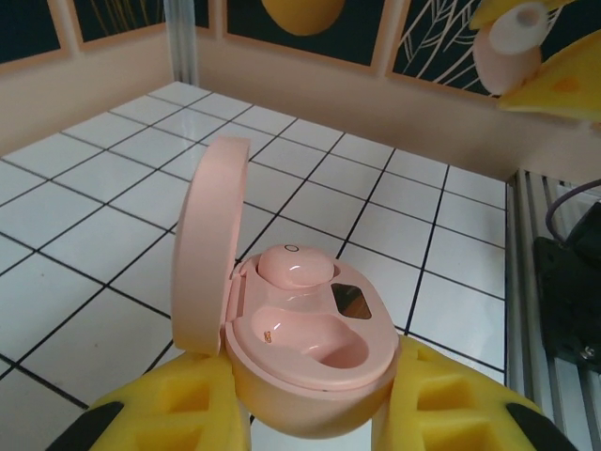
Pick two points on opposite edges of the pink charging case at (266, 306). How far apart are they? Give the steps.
Actual size ≈ 5.5 cm
Opposite edges: (182, 208), (365, 421)
Size in the image = √((365 - 182)² + (421 - 208)²) = 281 px
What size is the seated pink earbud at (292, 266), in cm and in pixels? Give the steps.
Actual size ≈ 2.1 cm
Opposite edges: (258, 266), (333, 266)
Size in the image = 333 - 258 = 75 px
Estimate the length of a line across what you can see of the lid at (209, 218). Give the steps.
Actual size ≈ 4.5 cm
Opposite edges: (189, 350), (222, 137)
Size in the image = √((222 - 189)² + (350 - 137)²) = 216 px
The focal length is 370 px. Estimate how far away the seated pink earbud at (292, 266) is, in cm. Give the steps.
Depth = focal length · actual size / size in the image = 370 · 2.1 / 75 = 10.4 cm
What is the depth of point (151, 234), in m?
0.45
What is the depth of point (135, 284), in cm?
39.0
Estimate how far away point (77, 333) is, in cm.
34.2
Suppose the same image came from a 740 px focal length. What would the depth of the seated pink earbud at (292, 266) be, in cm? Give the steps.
Depth = focal length · actual size / size in the image = 740 · 2.1 / 75 = 20.7 cm
